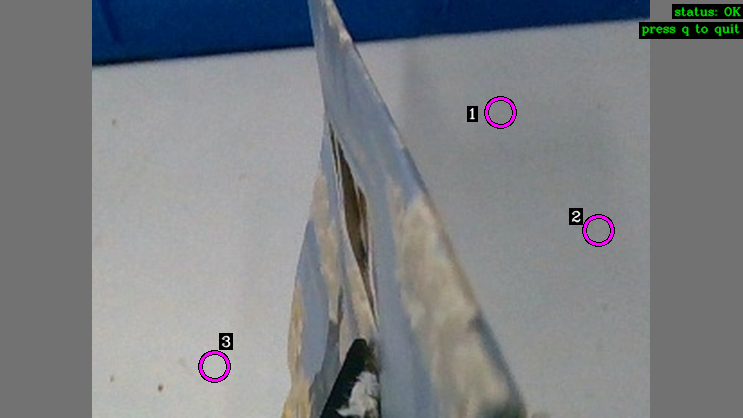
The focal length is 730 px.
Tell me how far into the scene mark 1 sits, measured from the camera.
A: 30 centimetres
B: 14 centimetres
A

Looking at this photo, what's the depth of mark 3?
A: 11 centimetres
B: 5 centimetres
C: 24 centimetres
C

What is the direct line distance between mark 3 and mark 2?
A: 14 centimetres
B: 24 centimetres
A

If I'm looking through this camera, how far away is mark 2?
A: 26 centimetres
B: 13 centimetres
A

